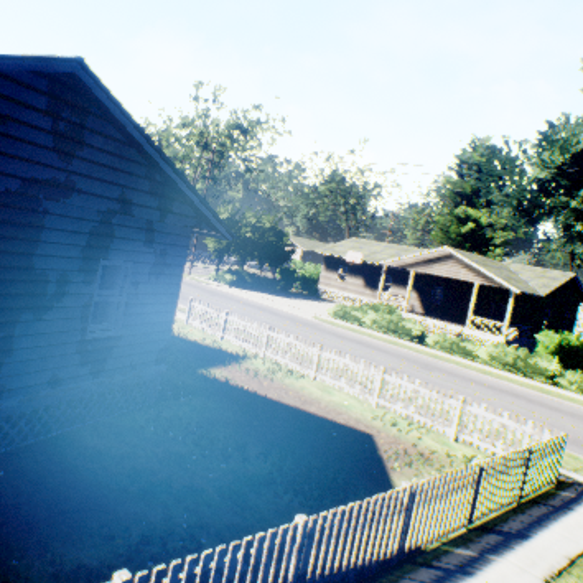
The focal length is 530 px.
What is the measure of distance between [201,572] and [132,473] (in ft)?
14.1

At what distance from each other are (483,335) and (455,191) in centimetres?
2433

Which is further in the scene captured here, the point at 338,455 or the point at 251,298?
the point at 251,298

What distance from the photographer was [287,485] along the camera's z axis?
10447mm

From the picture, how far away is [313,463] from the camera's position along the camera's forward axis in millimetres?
11817

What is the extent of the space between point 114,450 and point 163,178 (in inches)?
221

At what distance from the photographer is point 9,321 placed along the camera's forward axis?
8.08 m

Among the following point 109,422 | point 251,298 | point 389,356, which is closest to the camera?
point 109,422

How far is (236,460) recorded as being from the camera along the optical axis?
10.9 metres

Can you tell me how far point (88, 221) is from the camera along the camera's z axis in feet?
30.3

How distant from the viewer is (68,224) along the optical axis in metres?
8.79

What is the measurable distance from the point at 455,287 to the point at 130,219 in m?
40.2

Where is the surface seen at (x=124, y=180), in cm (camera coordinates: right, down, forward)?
(-332, -220, 989)

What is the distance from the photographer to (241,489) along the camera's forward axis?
32.0ft

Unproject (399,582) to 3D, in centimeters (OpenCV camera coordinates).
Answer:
(144, 408, 814)

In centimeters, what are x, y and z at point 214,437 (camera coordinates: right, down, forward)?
(-175, 317, 1173)

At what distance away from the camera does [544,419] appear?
21.7 metres

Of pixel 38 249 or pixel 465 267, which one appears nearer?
pixel 38 249

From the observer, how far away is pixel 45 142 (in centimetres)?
789

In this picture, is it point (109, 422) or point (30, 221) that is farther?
point (109, 422)

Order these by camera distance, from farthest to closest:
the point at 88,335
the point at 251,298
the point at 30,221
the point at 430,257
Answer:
1. the point at 430,257
2. the point at 251,298
3. the point at 88,335
4. the point at 30,221

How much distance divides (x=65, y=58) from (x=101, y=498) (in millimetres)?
6786

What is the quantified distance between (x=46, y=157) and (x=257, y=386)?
10511mm
